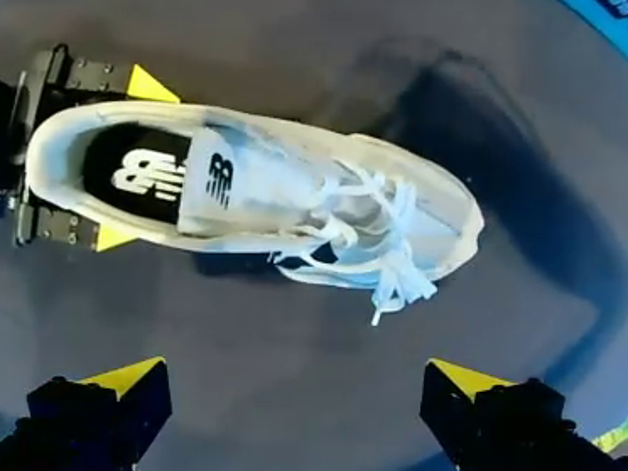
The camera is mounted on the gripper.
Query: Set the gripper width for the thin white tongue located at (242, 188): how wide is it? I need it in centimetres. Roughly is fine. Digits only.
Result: 4
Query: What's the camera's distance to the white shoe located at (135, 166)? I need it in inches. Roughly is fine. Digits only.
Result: 8
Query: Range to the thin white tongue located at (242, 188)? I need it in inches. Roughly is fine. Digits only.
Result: 6
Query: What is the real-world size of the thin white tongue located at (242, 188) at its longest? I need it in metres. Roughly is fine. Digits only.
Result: 0.06
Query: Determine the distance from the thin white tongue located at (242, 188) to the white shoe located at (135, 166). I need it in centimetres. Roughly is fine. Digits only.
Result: 9
